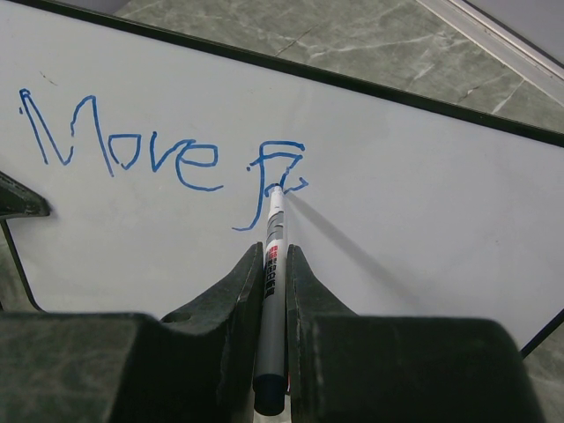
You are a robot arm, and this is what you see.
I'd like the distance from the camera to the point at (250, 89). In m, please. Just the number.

0.182

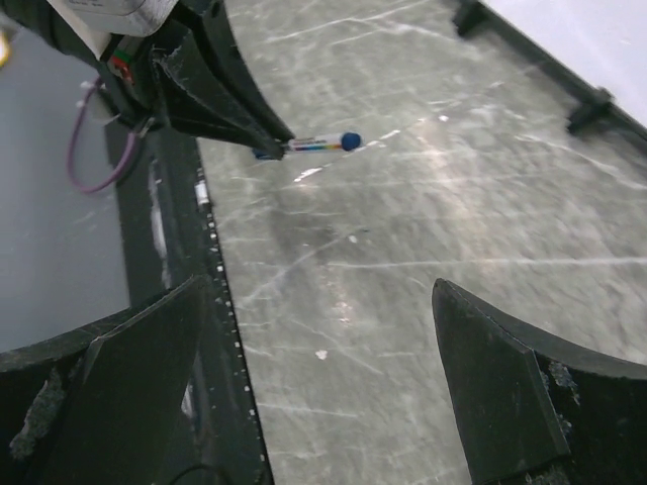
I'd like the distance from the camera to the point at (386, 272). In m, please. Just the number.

0.349

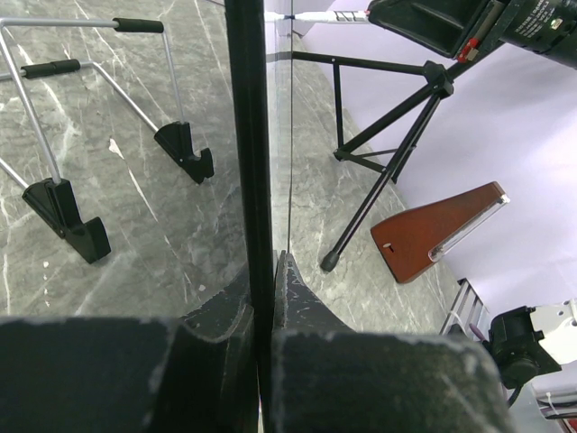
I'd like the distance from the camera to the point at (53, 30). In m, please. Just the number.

0.365

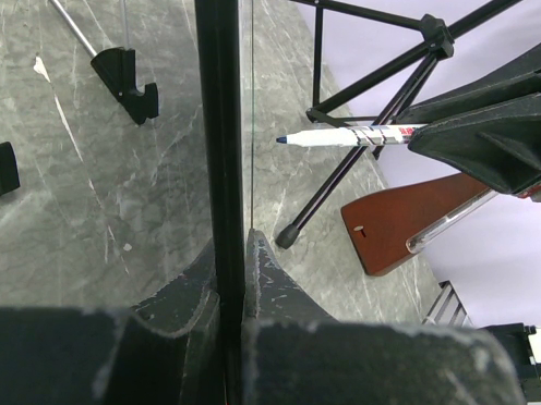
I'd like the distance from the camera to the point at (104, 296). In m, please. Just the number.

0.301

